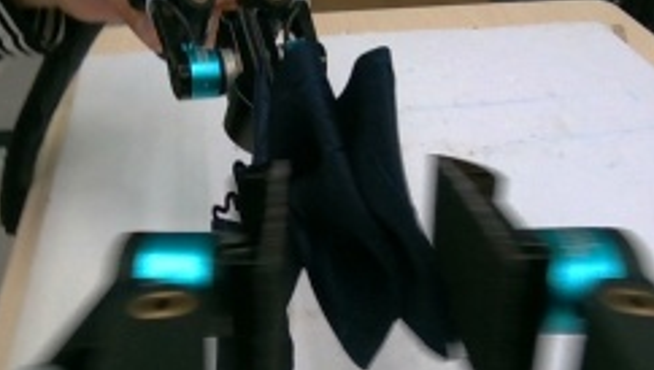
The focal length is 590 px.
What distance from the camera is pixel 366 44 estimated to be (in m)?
0.552

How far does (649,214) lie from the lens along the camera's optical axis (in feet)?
1.267

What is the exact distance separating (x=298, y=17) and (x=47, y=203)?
0.832ft

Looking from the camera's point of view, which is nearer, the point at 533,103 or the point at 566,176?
the point at 566,176

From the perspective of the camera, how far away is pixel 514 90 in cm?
49.7

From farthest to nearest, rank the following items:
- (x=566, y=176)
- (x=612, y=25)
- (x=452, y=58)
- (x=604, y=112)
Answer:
(x=612, y=25), (x=452, y=58), (x=604, y=112), (x=566, y=176)

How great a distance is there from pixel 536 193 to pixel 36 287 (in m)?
0.317

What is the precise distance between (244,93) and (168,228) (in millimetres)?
209

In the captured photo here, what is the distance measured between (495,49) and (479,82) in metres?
0.066

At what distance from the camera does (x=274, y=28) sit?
0.642ft

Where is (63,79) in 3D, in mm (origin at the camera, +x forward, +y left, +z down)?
(338, 155, -62)

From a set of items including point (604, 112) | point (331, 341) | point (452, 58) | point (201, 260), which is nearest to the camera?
point (201, 260)

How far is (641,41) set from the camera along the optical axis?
0.614m

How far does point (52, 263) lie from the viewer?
33.6cm

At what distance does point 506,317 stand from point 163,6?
147 mm

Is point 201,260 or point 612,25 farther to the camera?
point 612,25

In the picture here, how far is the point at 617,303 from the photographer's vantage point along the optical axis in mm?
73

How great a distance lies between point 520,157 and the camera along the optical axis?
1.401 ft

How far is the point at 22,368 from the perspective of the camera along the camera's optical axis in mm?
284

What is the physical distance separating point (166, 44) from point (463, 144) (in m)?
0.296

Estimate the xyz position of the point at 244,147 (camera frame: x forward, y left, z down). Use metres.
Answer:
(0.179, 0.025, -0.012)

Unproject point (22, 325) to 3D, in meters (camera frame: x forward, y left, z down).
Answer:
(0.304, 0.162, 0.075)
